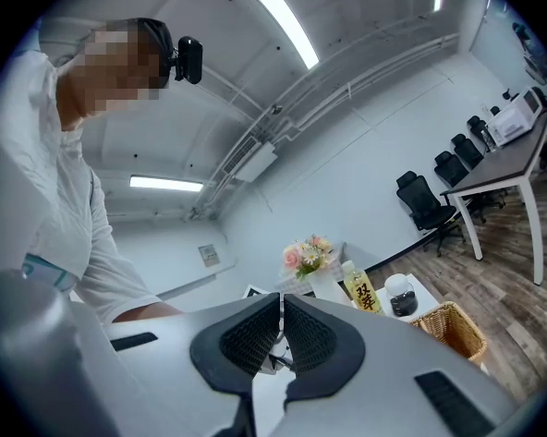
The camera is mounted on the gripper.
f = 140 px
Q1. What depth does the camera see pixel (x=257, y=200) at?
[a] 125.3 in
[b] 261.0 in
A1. [a]

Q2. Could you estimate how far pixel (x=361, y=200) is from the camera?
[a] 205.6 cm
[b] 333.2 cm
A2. [a]

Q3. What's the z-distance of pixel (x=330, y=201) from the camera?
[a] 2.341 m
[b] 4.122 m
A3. [a]

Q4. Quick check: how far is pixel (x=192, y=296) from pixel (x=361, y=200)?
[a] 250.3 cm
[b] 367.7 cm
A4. [b]

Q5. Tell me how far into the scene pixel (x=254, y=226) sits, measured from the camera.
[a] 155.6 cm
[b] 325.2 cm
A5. [b]

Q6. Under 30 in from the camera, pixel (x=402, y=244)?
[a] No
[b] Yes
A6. [a]

